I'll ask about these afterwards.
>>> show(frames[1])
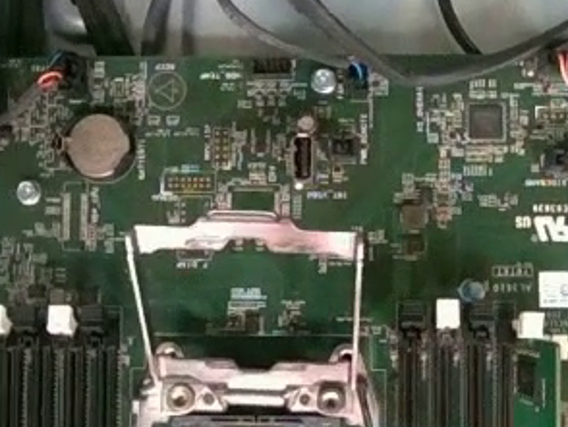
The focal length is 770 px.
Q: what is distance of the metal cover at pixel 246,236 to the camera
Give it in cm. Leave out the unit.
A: 24.2
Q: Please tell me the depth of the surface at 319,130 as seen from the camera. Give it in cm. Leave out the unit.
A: 24.6
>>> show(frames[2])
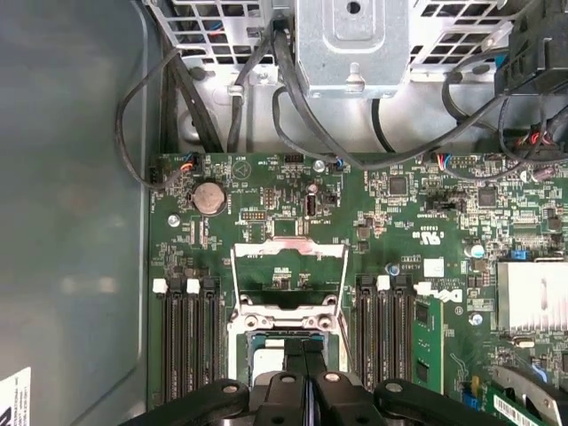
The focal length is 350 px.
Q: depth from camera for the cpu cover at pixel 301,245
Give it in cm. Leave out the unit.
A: 22.4
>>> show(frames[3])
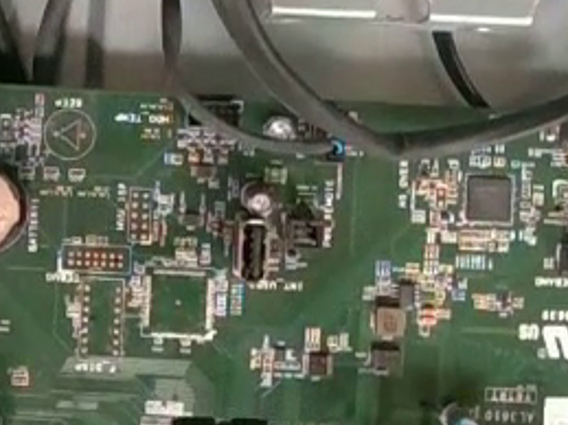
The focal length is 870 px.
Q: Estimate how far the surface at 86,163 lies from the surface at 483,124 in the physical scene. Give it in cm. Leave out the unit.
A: 9.4
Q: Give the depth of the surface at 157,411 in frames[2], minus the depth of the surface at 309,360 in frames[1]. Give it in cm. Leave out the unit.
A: -14.8
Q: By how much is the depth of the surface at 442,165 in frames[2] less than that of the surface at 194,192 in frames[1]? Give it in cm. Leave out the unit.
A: 3.5
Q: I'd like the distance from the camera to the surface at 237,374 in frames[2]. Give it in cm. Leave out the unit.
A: 22.4
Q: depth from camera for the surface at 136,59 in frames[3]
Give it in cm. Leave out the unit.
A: 22.0
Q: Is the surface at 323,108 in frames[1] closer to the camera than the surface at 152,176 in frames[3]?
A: No.
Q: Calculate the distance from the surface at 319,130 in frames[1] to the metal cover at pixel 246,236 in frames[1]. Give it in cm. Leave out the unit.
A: 4.1
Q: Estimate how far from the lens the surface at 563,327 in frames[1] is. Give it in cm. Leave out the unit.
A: 23.4
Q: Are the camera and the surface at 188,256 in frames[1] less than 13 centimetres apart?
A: No.
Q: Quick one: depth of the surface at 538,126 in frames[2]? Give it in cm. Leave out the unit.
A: 22.1
